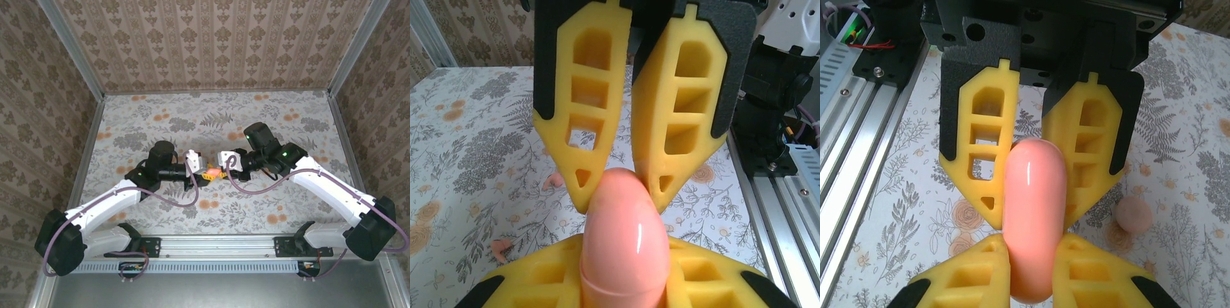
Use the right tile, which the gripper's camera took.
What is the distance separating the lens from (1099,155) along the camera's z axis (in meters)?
0.096

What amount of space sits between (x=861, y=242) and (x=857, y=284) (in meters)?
0.041

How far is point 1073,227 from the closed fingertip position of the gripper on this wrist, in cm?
24.1

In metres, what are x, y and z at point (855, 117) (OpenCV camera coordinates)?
(-0.222, -0.047, 0.321)

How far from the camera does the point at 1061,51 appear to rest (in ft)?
0.354

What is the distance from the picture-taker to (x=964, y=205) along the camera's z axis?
30.4cm

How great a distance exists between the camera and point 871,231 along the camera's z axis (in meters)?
0.270

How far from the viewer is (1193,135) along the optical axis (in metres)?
0.435

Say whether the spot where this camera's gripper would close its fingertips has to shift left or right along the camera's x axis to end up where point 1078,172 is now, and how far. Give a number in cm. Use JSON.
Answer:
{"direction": "right", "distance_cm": 2.0}

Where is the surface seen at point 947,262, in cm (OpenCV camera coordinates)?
(-2.3, 3.1, 7.2)

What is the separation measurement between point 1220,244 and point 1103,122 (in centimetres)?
38.7

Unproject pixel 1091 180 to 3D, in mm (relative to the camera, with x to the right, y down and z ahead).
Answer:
(26, 11, 99)

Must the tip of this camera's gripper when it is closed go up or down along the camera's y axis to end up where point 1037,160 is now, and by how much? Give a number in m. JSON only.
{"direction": "up", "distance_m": 0.033}

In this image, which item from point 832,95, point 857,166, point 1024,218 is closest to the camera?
point 1024,218

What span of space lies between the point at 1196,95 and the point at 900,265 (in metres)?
0.565

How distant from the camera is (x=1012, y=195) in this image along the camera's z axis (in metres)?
0.082

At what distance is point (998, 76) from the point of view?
8.3cm

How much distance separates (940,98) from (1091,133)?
0.179 feet

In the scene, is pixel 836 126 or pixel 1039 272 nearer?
pixel 1039 272

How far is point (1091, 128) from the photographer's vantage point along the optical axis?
0.093 metres

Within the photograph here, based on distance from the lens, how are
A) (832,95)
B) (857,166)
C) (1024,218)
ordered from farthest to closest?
(832,95) → (857,166) → (1024,218)

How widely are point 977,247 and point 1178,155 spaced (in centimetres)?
42.3

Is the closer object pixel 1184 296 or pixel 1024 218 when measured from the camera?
pixel 1024 218

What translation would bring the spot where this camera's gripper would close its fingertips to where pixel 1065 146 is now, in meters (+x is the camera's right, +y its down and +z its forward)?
(0.013, -0.038, 0.002)

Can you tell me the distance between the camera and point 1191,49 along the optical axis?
1.790ft

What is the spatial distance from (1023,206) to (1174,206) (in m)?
0.365

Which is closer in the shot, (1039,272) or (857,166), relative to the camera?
(1039,272)
